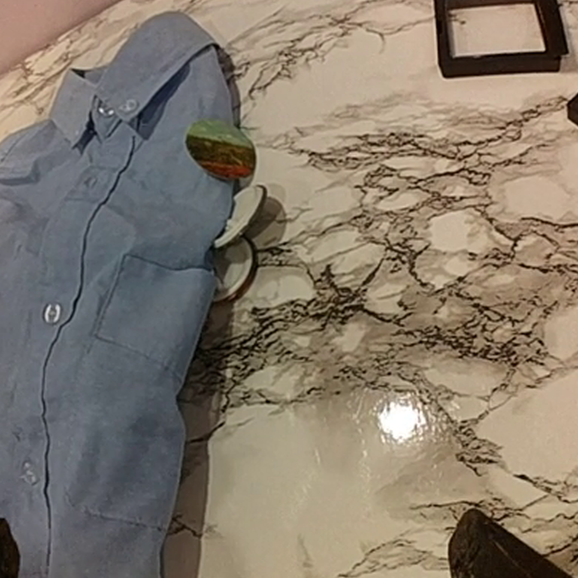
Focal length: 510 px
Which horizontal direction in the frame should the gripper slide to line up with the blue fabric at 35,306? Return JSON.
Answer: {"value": "left"}
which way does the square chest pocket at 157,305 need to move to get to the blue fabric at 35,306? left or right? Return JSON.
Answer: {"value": "left"}
